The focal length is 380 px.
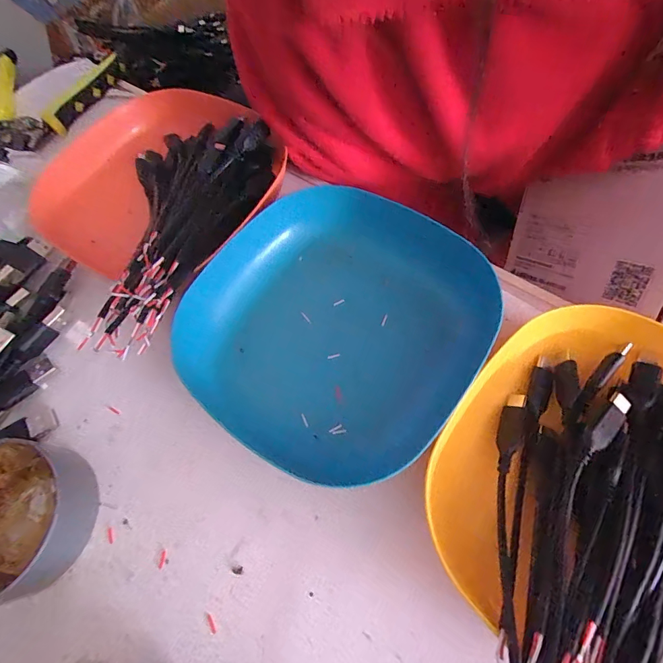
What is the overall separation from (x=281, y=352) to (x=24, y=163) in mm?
245

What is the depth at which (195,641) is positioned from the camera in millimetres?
158

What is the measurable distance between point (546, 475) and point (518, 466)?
0.011 meters

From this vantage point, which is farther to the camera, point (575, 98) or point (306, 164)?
point (306, 164)

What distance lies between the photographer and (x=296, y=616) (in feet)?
0.518

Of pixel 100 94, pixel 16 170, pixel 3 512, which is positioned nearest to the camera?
pixel 3 512

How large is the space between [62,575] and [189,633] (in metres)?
0.064

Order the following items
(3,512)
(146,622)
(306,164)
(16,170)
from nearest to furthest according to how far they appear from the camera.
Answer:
(146,622) → (3,512) → (306,164) → (16,170)

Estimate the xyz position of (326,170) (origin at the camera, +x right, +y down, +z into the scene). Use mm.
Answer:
(-3, -101, 240)

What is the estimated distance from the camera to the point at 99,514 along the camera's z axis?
0.593 feet

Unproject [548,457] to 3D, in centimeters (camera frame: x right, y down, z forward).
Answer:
(9.0, 5.2, 15.8)

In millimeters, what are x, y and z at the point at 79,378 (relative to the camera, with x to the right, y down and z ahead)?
(-139, 26, 211)

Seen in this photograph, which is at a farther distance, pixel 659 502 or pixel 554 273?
pixel 554 273

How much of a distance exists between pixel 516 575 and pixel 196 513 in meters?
0.136

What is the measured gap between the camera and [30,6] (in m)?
0.485

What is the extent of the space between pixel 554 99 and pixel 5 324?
0.309 metres

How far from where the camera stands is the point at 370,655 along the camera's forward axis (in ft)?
0.496

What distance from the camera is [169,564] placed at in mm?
170

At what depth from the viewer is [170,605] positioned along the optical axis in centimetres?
16.4

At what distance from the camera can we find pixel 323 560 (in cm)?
16.5

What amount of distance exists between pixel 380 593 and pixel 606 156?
22.6 cm

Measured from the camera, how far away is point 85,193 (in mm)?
251

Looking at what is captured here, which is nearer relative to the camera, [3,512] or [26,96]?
[3,512]
